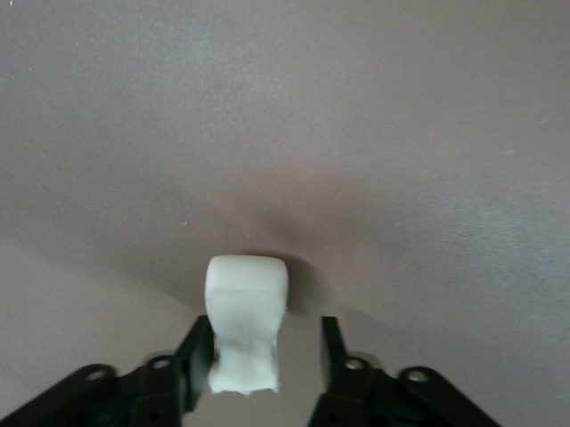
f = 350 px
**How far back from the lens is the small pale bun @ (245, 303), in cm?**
14.6 centimeters.

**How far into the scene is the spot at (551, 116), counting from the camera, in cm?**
Roughly 14.3 centimeters.

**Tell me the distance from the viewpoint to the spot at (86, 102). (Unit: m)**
Somewhere near 0.161 meters.

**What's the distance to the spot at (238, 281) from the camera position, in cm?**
14.7 centimeters or so.

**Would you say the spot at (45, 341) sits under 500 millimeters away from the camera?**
Yes.

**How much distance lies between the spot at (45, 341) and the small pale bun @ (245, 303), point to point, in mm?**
Approximately 132 millimeters.

